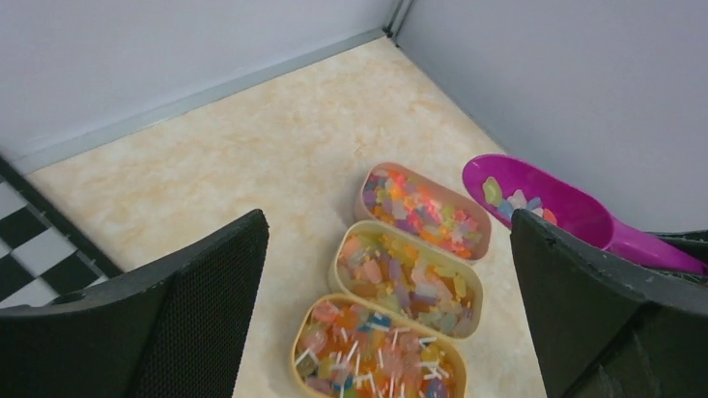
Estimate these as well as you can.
By how much should the gripper move forward to bring its tips level with the magenta scoop? Answer in a sentence.

The fingertips would draw level with the magenta scoop after a forward move of 3.5 inches.

How far do I shift left or right to line up with the magenta scoop? Answer in a sentence.

The left/right gap between the gripper fingers and the magenta scoop measures 5.8 inches right.

